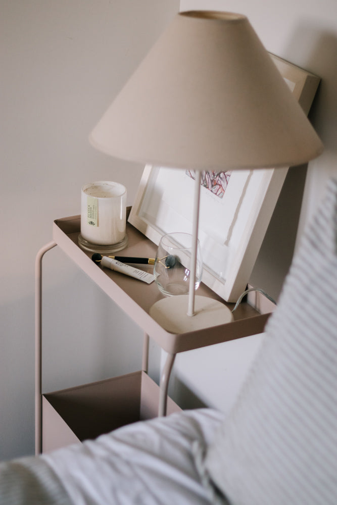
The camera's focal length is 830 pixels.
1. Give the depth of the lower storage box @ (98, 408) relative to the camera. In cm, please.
Depth: 170.0cm.
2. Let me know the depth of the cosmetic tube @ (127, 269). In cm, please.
It's about 134.9cm away.
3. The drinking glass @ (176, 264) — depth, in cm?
Around 131.6cm.
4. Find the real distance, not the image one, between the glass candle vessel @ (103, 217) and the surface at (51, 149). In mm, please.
Roughly 253mm.
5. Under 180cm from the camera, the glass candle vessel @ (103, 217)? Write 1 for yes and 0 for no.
1
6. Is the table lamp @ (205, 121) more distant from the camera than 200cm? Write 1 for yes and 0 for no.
0
